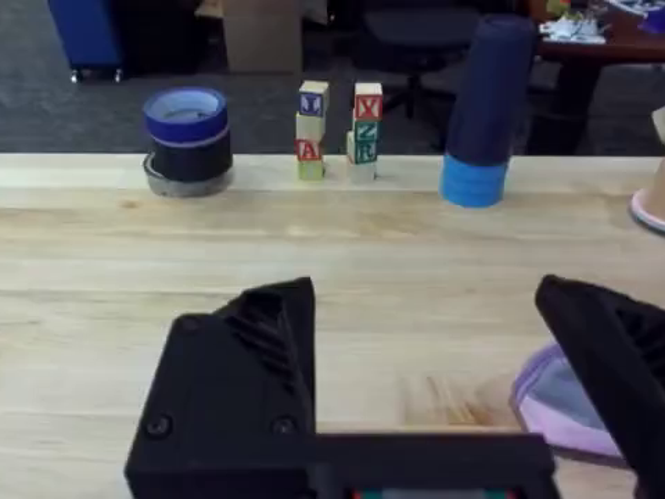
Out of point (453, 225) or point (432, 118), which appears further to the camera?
point (432, 118)

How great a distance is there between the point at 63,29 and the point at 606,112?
2991 mm

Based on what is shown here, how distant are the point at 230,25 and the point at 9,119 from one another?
4.376 ft

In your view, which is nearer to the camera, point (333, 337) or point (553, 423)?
point (553, 423)

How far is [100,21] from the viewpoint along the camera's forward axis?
110.58 inches

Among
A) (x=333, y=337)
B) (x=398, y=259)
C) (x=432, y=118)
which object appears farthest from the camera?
(x=432, y=118)

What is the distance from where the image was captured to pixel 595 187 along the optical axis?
639 mm

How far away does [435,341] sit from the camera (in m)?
0.456

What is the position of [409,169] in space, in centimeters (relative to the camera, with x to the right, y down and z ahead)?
(10.1, -10.5, 67.2)

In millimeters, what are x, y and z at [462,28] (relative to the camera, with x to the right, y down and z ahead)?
(558, -956, 2218)

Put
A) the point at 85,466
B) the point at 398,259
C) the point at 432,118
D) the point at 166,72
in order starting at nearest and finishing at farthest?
the point at 85,466
the point at 398,259
the point at 432,118
the point at 166,72

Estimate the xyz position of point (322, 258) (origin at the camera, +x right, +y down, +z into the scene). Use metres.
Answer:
(-0.011, 0.010, 0.538)

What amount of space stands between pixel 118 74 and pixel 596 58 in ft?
8.806

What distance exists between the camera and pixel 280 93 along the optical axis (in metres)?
2.927

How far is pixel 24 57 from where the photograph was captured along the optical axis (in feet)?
10.897

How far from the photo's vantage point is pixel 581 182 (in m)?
0.650

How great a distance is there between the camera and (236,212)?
0.599 metres

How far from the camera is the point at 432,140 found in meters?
2.449

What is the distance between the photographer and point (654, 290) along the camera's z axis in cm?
50.6

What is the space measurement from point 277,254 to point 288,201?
97 millimetres

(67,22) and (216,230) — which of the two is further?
(67,22)

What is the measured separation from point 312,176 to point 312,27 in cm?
318.8

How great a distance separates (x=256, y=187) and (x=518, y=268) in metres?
0.323
